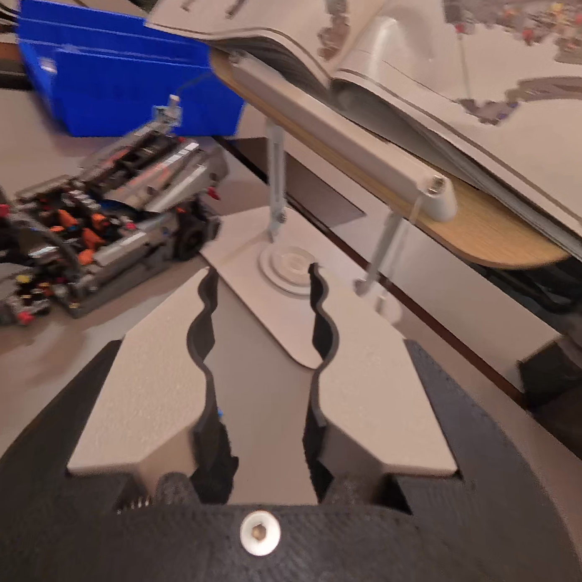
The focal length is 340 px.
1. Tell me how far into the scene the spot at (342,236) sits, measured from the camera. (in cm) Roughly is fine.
The camera is 48 centimetres from the spot at (342,236).
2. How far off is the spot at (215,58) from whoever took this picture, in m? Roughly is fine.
I'd estimate 0.31 metres.
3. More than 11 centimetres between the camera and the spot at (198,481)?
Yes.
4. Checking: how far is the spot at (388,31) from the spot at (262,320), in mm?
Around 236 millimetres.
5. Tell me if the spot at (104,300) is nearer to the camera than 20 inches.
Yes.
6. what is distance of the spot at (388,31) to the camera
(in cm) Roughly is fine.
The depth is 23 centimetres.
